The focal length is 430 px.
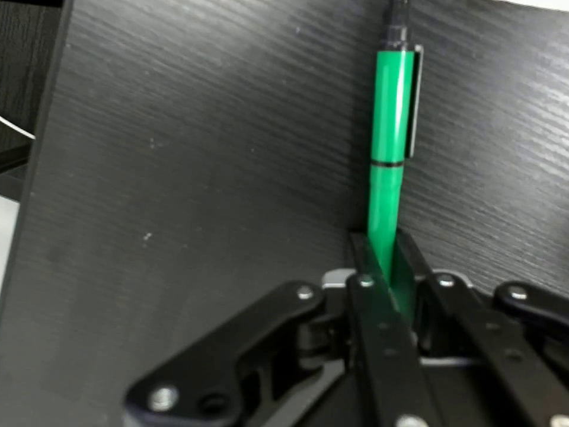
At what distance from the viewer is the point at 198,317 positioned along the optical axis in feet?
0.60

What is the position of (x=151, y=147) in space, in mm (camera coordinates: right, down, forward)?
(-47, -23, 156)

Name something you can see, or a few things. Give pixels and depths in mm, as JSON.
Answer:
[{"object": "green pen", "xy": [390, 107], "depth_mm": 138}]

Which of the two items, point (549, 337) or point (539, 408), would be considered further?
point (549, 337)

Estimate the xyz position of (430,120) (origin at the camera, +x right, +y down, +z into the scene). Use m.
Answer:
(0.050, -0.032, 0.148)

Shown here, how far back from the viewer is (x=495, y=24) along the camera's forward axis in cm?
13.6

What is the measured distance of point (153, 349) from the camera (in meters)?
0.19

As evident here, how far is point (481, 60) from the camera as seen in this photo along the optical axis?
0.14m

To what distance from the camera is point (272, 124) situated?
0.15m

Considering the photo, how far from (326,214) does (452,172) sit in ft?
0.16

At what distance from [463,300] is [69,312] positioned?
0.507ft

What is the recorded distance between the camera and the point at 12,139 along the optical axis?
106.5 cm

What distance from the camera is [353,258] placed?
14.9 centimetres

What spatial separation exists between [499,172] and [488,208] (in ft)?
0.05

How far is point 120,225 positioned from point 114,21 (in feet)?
0.23

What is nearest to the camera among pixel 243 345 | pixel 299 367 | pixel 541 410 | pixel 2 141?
pixel 541 410

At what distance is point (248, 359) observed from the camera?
0.10m

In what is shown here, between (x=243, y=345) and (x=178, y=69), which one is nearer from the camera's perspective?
(x=243, y=345)
